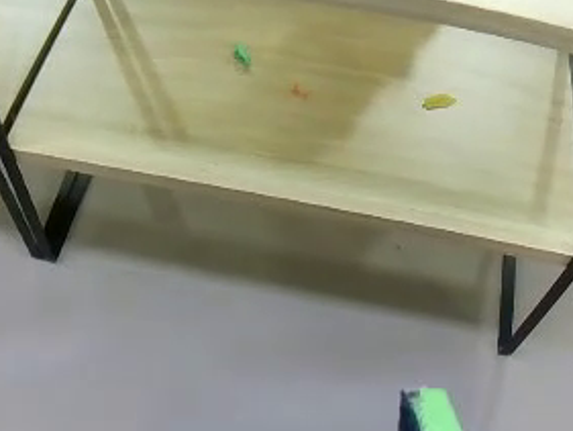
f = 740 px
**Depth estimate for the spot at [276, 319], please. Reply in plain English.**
Estimated at 23.6 inches.

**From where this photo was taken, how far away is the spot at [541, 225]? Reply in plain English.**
Close to 18.4 inches.

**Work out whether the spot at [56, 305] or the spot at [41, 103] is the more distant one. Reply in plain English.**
The spot at [56, 305].

